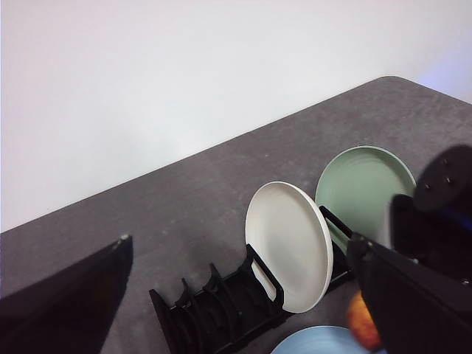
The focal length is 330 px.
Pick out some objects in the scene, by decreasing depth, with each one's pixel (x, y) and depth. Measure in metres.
- green plate: [358, 185]; 0.602 m
- black dish rack: [228, 312]; 0.543 m
- white plate: [285, 227]; 0.543 m

